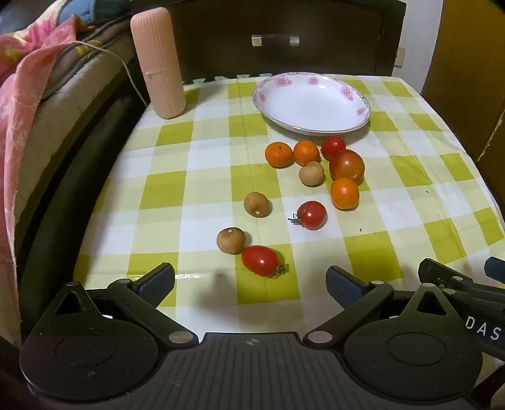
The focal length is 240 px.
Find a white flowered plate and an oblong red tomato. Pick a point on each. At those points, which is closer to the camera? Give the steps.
White flowered plate: at (305, 103), depth ≈ 35.0 cm
Oblong red tomato: at (260, 259), depth ≈ 19.4 cm
Depths: 19.4 < 35.0
Closer to the camera: oblong red tomato
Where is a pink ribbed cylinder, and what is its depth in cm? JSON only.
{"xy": [151, 26], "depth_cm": 21.5}
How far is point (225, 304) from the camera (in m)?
0.19
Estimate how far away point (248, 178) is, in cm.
27.4
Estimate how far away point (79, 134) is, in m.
0.25
